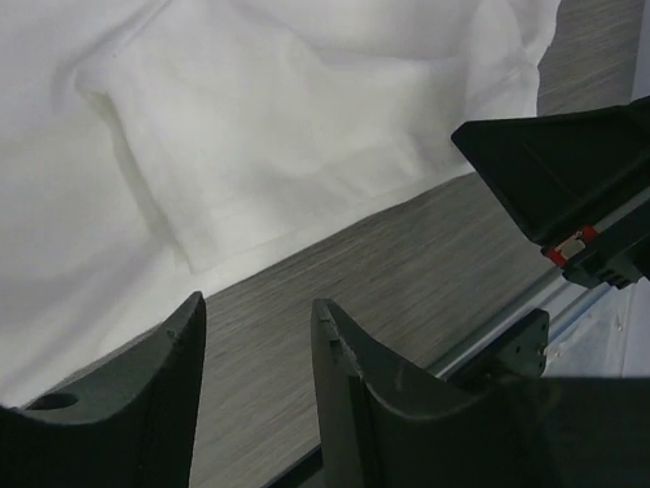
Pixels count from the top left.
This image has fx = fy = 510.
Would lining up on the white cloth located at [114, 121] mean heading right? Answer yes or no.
no
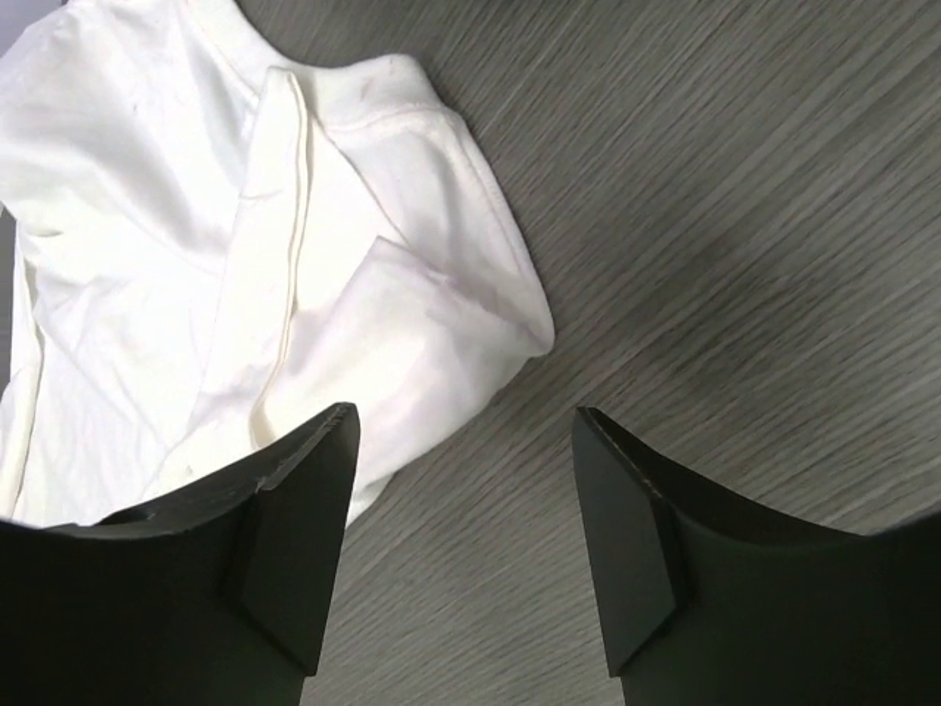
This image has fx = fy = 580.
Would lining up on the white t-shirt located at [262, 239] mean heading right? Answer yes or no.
no
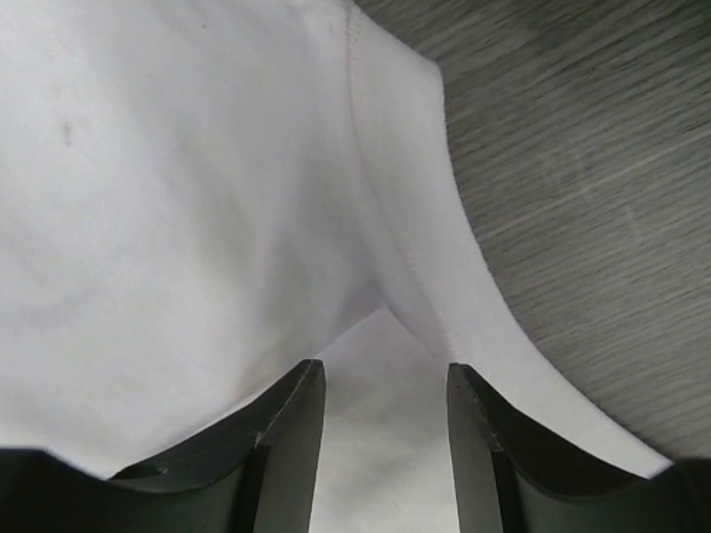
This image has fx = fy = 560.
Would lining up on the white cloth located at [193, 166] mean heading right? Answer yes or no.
no
